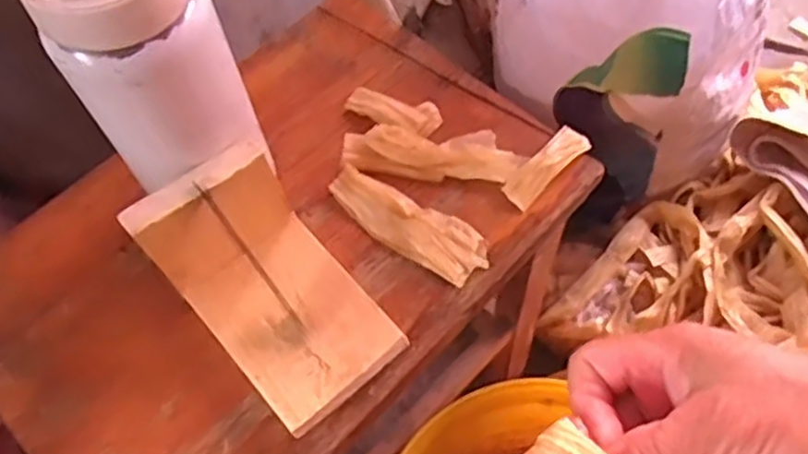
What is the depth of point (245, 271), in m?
0.343
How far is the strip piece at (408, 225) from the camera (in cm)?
44.2
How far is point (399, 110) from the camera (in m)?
0.473
